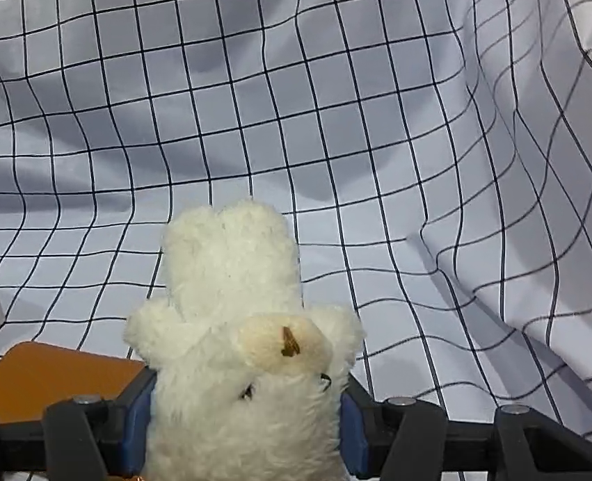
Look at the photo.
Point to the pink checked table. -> not in this picture
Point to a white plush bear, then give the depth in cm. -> x=245, y=370, 11.2 cm
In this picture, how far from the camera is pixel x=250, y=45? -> 40.7 cm
